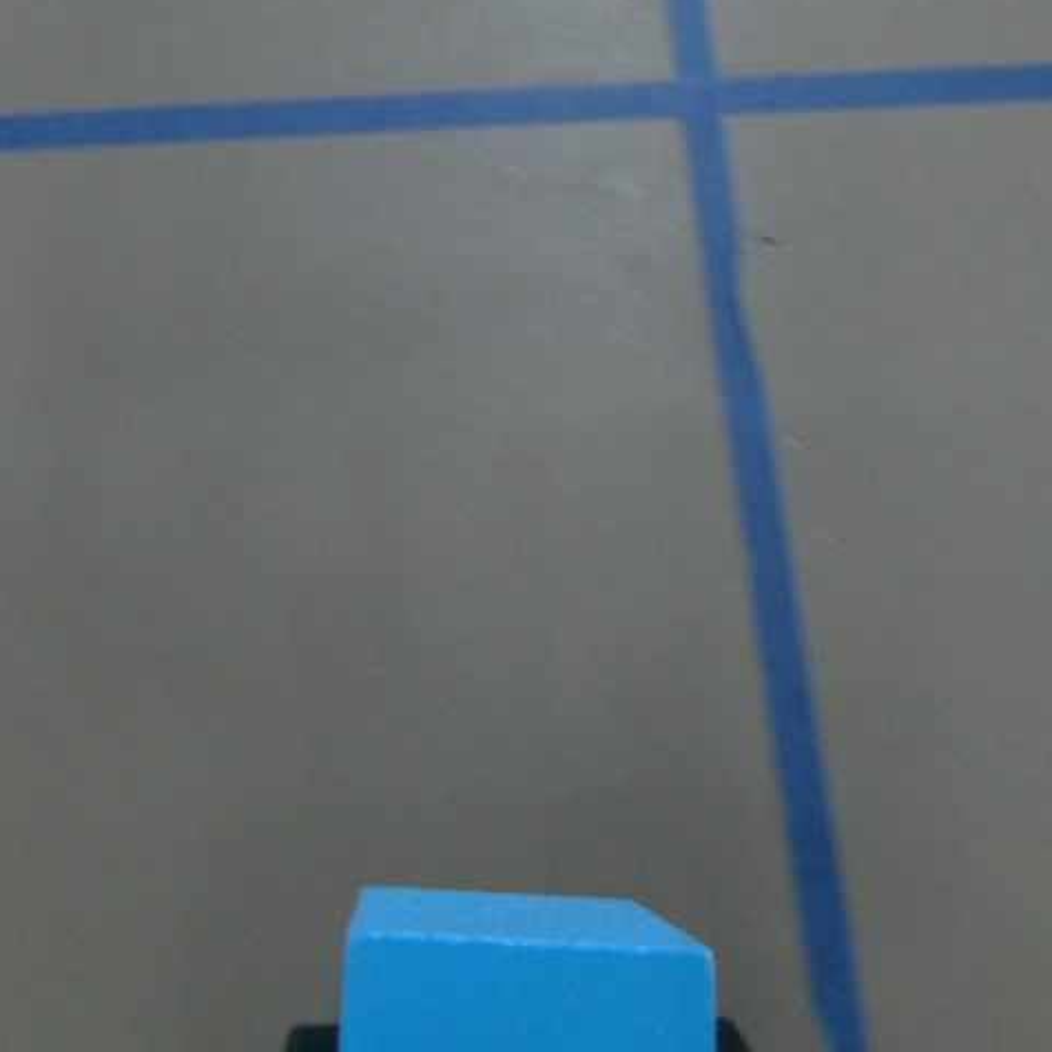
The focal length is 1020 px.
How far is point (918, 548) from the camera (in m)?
0.228
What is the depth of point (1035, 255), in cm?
24.2
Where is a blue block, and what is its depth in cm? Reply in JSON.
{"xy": [452, 973], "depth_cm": 12.7}
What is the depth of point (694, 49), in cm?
25.8
